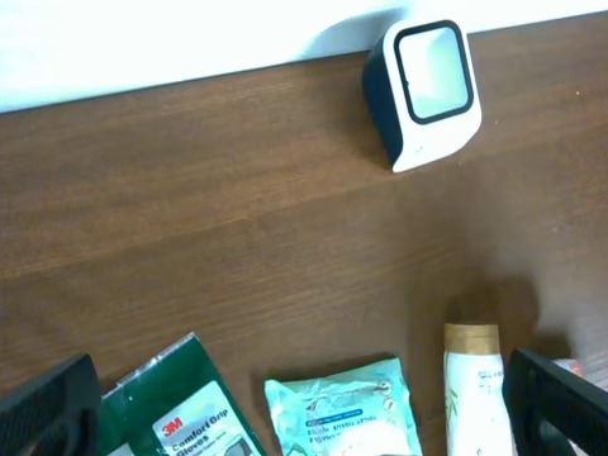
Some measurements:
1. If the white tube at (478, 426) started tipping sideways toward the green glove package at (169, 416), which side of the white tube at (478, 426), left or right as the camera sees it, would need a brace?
left
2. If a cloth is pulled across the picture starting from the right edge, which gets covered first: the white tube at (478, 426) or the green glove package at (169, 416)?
the white tube
